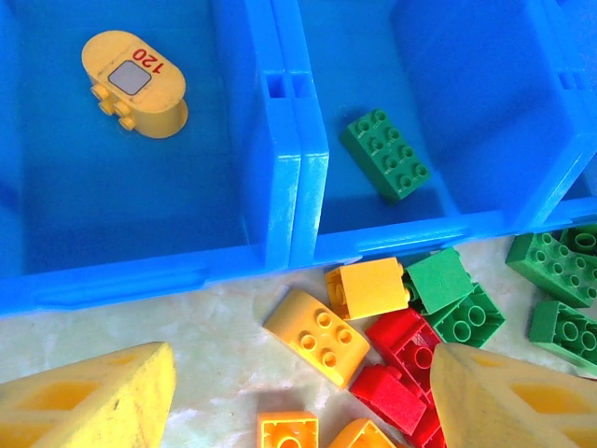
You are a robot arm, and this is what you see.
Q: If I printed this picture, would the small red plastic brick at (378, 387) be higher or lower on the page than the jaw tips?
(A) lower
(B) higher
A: (A) lower
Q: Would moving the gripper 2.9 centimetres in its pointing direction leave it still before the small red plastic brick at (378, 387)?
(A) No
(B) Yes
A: (B) Yes
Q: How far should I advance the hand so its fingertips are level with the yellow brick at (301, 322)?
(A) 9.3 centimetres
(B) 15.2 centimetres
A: (A) 9.3 centimetres
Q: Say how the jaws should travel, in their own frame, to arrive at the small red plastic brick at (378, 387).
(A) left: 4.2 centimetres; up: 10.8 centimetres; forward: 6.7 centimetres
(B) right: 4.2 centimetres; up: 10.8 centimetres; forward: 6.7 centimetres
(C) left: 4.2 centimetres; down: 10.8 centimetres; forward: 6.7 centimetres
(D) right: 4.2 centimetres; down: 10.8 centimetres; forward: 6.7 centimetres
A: (D) right: 4.2 centimetres; down: 10.8 centimetres; forward: 6.7 centimetres
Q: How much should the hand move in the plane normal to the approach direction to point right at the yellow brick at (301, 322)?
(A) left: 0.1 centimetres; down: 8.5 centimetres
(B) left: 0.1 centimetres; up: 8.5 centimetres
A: (A) left: 0.1 centimetres; down: 8.5 centimetres
